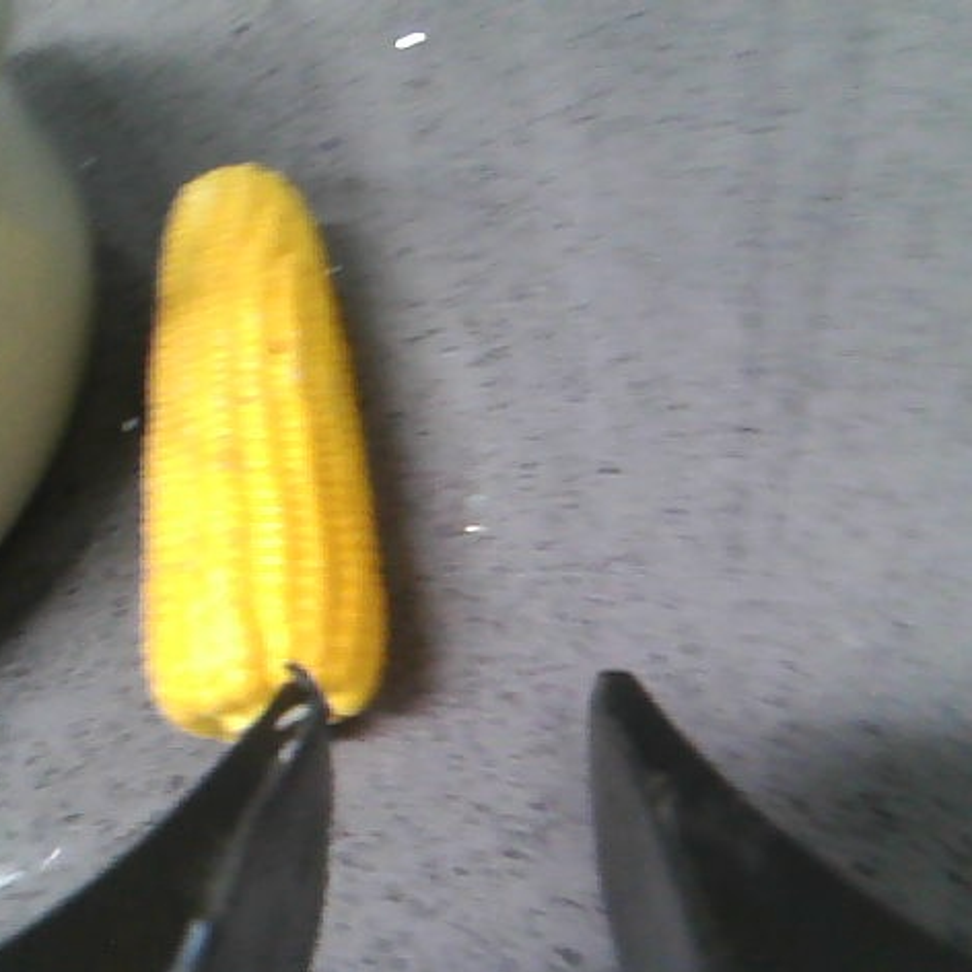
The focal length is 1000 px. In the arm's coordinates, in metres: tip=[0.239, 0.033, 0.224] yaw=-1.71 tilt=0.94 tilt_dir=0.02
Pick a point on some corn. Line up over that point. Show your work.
Corn: pixel (256, 452)
Where the gripper would land: (575, 901)
Offset right in the picture ≈ -0.057 m
Offset up in the picture ≈ 0.087 m
Picture right, in the arm's axes = (cos(yaw), sin(yaw)) = (cos(-1.71), sin(-1.71)) = (-0.139, -0.990)
Picture up, in the arm's axes = (-sin(yaw), cos(yaw)) = (0.990, -0.139)
Move = offset right × picture right + offset up × picture up = -0.057 × (-0.139, -0.990) + 0.087 × (0.990, -0.139) = (0.094, 0.044) m
New position = tip + move = (0.239, 0.033) + (0.094, 0.044) = (0.333, 0.077) m
Length of the move = √(0.094² + 0.044²) = 0.104 m
Lined up already (within 0.02 m)? 0.104 ≥ 0.02, so no
